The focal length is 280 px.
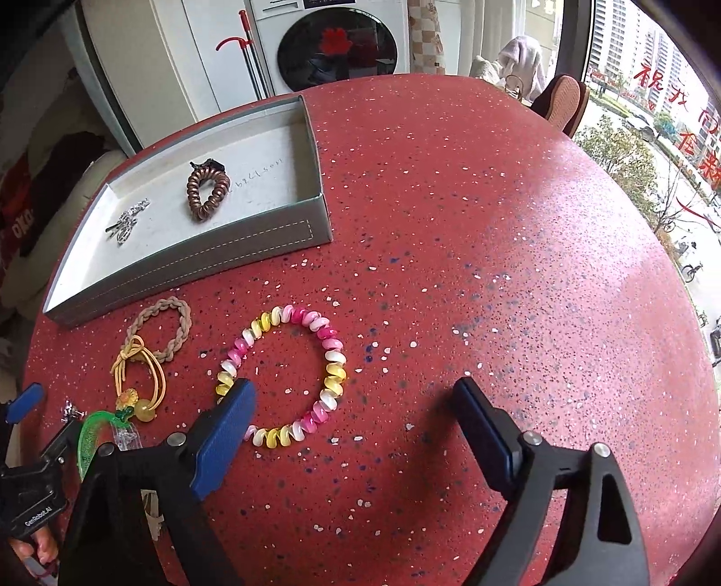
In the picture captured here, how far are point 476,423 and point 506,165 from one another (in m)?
0.222

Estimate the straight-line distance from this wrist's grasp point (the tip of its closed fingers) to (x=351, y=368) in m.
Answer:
0.008

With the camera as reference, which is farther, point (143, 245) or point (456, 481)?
point (143, 245)

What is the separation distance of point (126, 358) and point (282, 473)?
12.2 cm

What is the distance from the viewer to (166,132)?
0.694 m

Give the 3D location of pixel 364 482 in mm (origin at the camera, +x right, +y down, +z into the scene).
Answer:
(5, 76, 103)

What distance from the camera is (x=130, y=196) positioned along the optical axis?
0.254 m

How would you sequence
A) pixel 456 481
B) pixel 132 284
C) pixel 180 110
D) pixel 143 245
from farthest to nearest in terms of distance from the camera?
pixel 180 110 → pixel 143 245 → pixel 132 284 → pixel 456 481

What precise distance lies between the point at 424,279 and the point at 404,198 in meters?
0.070

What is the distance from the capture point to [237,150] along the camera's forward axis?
24.7 cm

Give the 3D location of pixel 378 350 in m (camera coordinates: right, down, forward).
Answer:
(0.013, 0.020, 0.133)

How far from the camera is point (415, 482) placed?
101 mm

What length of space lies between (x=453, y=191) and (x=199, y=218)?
0.199 metres

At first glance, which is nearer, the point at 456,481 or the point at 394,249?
the point at 456,481

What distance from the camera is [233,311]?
152 millimetres

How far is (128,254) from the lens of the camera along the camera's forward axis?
19.1 cm

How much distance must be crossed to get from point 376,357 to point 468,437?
2.26 inches

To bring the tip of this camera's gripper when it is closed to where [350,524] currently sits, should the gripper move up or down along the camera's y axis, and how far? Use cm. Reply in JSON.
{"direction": "down", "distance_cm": 5.8}

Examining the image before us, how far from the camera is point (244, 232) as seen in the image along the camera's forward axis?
0.142 meters

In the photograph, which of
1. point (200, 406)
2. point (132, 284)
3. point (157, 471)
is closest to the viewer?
point (157, 471)

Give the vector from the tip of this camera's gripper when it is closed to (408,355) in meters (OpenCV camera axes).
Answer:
(0.025, -0.014, 0.000)

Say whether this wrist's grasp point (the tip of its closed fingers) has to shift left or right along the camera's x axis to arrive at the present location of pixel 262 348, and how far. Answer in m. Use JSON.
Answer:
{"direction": "left", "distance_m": 0.048}

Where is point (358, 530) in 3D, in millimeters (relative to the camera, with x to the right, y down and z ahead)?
(3, 97, 92)

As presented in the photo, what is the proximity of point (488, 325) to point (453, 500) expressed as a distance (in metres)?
0.088

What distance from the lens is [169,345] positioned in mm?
136

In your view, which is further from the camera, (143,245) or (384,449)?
(143,245)

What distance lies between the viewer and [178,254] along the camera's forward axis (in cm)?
14.0
